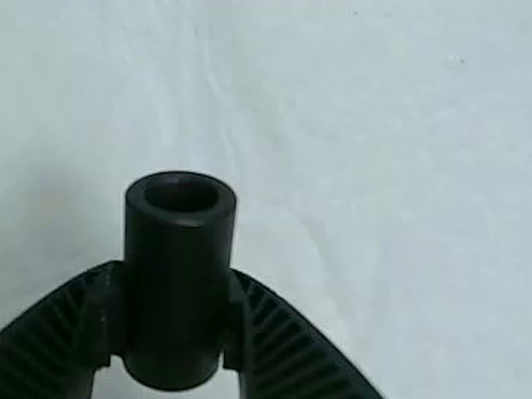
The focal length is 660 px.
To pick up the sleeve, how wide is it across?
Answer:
0.8 inches
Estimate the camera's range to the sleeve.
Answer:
4.5 inches
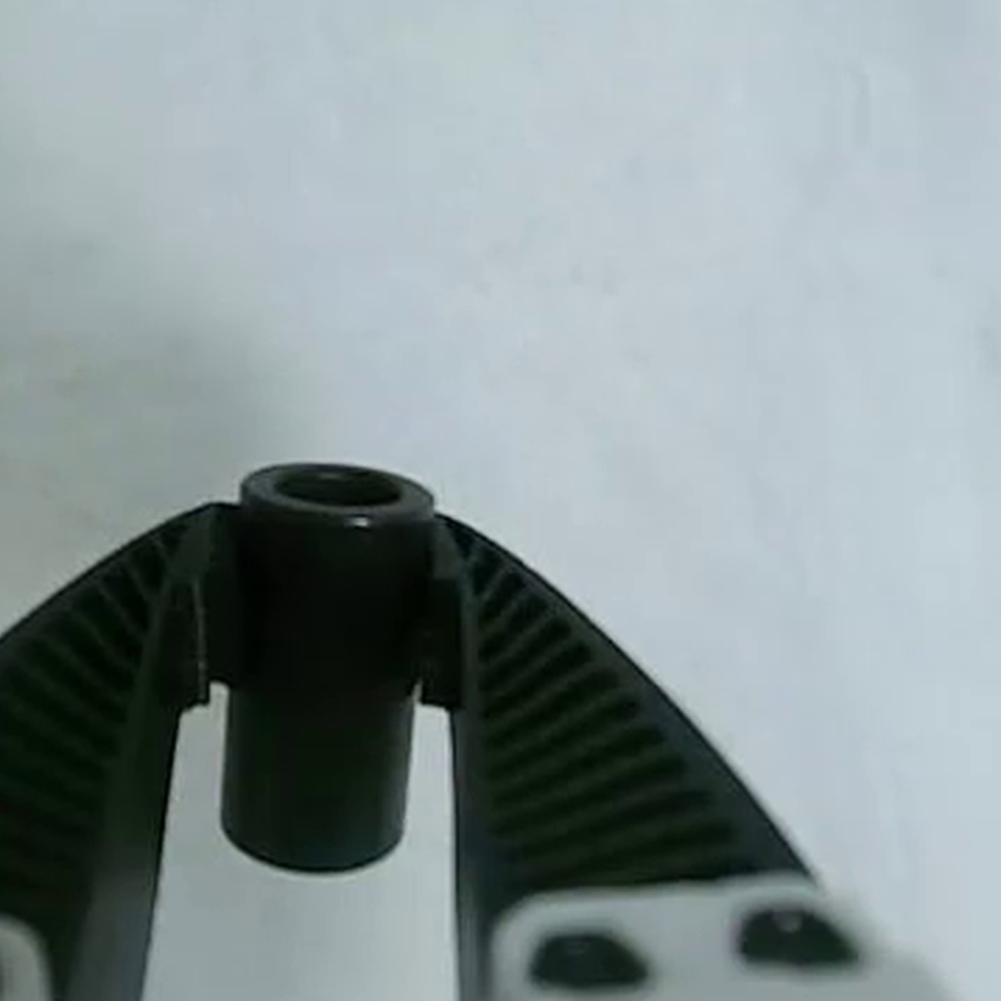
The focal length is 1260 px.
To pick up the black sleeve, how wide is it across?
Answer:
0.8 inches
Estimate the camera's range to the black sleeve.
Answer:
4.8 inches
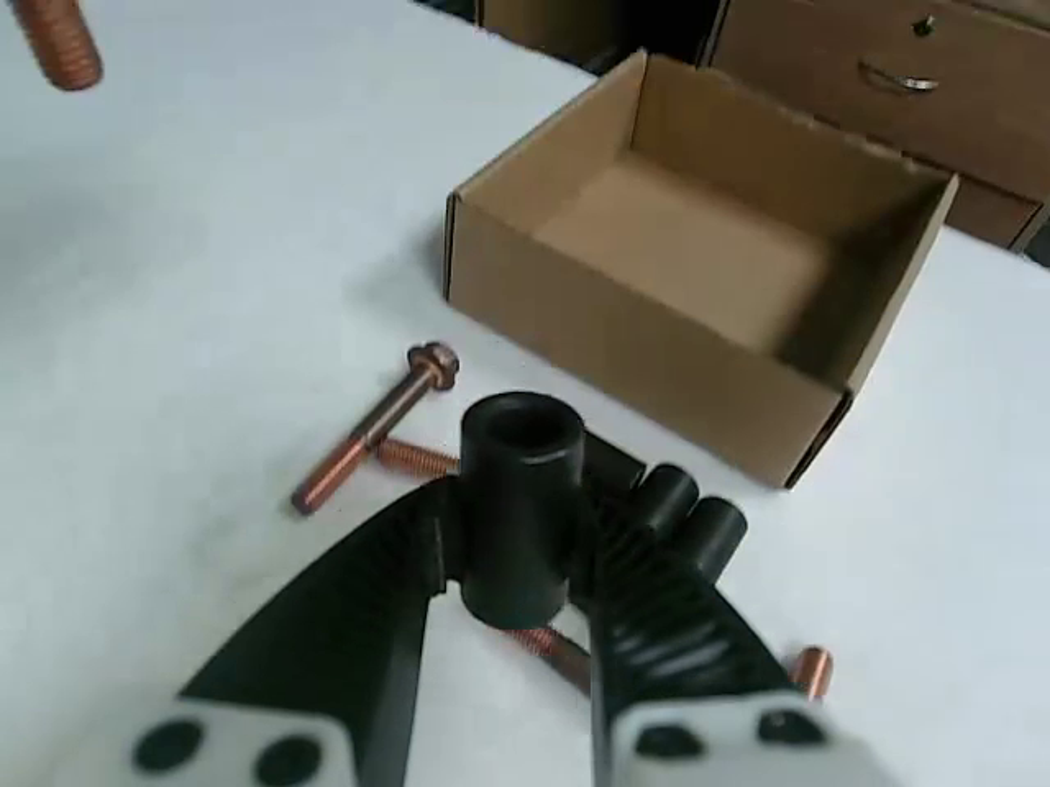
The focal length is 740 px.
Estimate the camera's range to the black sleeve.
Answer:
4.5 inches
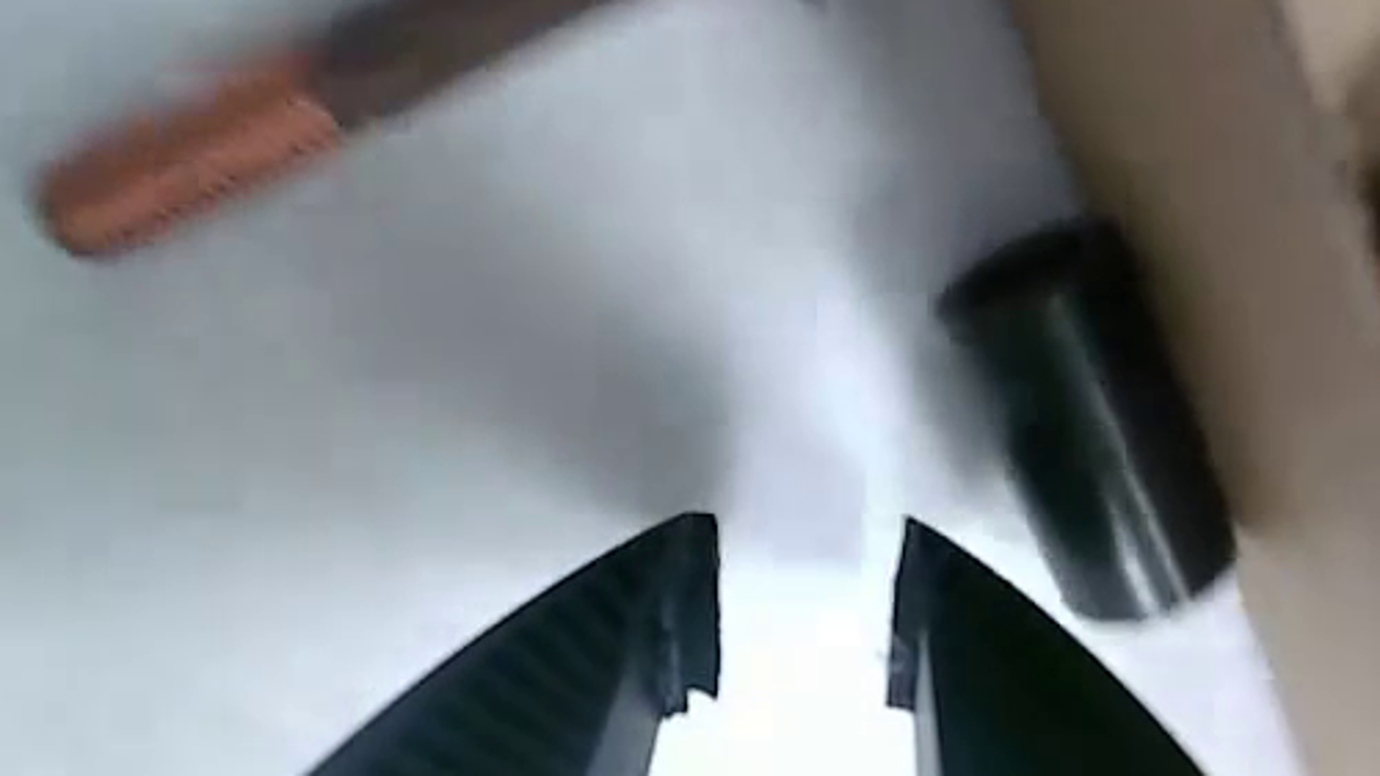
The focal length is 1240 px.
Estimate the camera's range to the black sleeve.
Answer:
4.5 inches
